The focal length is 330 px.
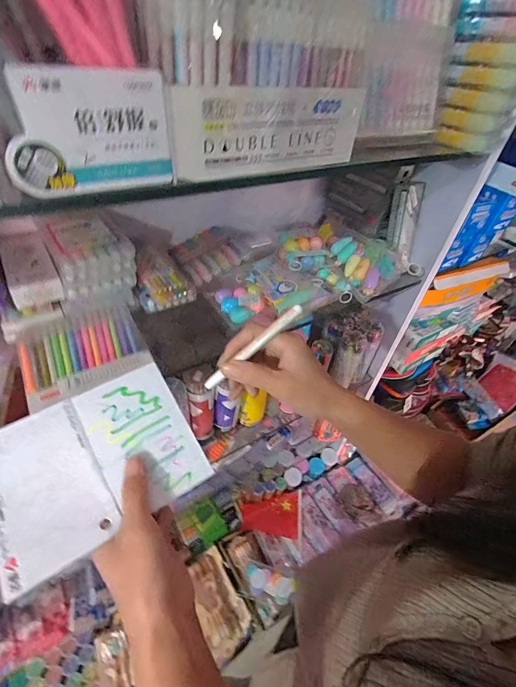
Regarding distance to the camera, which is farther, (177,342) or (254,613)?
(254,613)

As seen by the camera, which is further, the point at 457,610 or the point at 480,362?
the point at 480,362

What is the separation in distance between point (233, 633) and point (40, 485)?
3.059ft

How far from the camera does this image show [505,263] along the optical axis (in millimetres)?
815

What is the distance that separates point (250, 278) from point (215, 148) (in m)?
0.255

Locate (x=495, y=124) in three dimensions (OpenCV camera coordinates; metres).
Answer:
(0.351, -0.324, 0.483)

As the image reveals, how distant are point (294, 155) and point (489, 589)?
38.2 cm

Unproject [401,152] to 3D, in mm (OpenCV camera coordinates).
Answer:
(222, -296, 506)

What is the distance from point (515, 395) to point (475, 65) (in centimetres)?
147.9

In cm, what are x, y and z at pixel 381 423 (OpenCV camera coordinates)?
(12.5, 8.1, 33.1)

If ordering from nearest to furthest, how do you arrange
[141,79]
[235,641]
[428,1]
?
1. [141,79]
2. [428,1]
3. [235,641]

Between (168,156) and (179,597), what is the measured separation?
34.7 centimetres

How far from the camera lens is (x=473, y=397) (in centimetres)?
145.3

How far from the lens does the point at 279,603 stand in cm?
94.1

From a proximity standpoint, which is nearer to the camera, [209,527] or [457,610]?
[457,610]

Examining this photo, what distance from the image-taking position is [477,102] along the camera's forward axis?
467 millimetres

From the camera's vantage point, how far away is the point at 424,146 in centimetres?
51.4

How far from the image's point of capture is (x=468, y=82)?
0.475 meters

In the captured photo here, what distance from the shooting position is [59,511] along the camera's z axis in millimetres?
259

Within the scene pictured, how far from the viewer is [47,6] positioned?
194 millimetres

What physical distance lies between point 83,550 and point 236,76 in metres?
0.396

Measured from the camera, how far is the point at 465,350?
1.425 m

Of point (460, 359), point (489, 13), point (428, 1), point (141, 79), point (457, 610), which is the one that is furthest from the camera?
point (460, 359)
